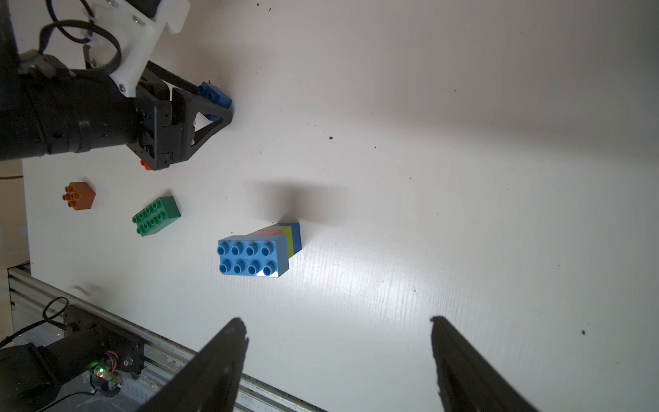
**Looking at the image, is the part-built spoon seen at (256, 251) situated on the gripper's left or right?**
left

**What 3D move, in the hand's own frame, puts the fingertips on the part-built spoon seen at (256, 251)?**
7.0 cm to the left, 4.1 cm down, 10.4 cm forward

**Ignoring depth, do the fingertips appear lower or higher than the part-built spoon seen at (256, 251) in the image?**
lower

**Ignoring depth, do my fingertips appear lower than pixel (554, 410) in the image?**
no

